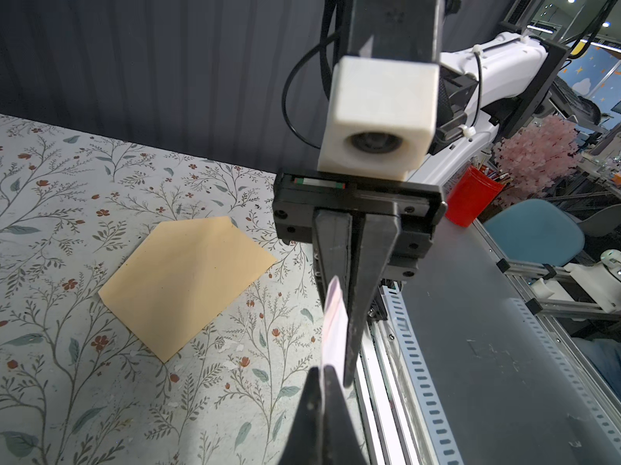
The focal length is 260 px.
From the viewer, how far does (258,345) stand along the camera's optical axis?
365 mm

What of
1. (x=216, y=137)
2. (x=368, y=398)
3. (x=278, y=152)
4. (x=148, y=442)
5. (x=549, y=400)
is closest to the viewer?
(x=148, y=442)

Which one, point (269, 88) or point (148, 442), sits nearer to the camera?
point (148, 442)

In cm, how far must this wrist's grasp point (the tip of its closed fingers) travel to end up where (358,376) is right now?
32.5

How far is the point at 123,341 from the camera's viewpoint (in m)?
0.320

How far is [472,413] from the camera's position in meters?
0.391

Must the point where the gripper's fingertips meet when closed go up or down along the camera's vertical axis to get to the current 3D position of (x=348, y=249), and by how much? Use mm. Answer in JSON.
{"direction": "up", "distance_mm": 43}

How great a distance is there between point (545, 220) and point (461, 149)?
4.049ft

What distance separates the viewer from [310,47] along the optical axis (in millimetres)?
525

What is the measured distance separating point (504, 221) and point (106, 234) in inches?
65.51

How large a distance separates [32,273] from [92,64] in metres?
0.394

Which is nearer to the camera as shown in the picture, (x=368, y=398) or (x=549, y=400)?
(x=368, y=398)

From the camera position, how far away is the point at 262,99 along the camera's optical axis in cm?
58.1

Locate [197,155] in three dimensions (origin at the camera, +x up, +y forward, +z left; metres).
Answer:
(0.177, 0.657, 0.278)

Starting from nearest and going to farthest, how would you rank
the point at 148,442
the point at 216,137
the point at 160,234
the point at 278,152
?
the point at 148,442 → the point at 160,234 → the point at 216,137 → the point at 278,152

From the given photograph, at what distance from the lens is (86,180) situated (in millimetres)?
465

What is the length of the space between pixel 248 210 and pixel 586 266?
999 mm

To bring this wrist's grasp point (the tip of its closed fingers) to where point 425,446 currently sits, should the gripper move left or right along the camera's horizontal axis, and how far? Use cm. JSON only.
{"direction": "right", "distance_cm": 15.0}

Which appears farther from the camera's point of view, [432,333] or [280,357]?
[432,333]

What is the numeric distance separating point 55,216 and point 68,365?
227 mm

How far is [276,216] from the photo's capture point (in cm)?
15.9

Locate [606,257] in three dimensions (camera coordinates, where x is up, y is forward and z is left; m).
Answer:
(-0.066, 0.713, -0.848)

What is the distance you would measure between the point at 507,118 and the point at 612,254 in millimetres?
691

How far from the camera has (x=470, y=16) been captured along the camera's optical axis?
525 millimetres

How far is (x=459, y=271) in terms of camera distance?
2.065 feet

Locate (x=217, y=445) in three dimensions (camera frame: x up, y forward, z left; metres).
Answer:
(-0.212, 0.281, 0.098)

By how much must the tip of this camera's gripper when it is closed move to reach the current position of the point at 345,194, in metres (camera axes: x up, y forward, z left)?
(0.072, 0.057, -0.018)
